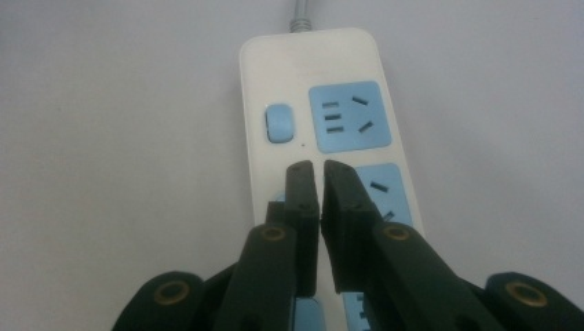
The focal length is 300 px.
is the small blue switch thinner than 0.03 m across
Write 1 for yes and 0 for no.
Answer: 1
